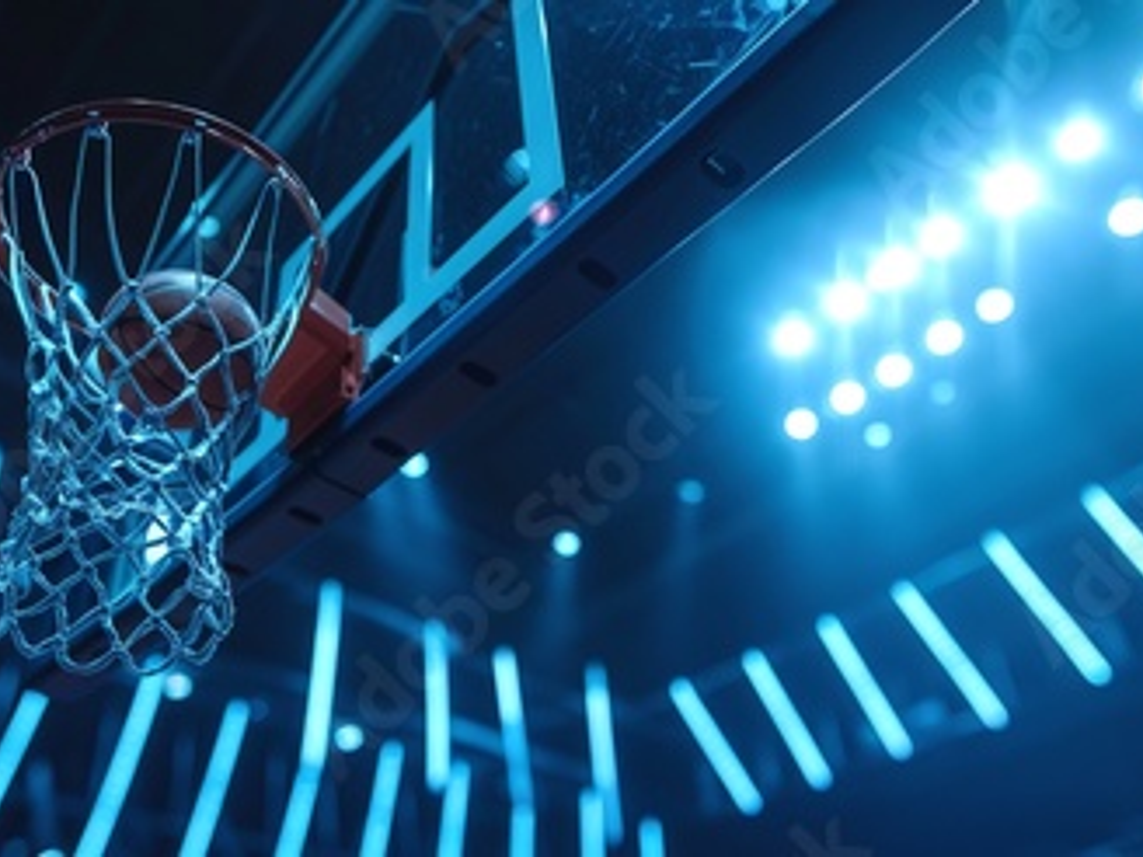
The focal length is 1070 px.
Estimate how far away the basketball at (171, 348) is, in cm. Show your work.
Edges: (99, 352), (263, 352)
Real span ≈ 25.6 cm
Span in pixels = 263 - 99 = 164 px
Distance from the camera = focal length * real span / span in pixels = 1070 * 25.6 / 164 = 167.0 cm
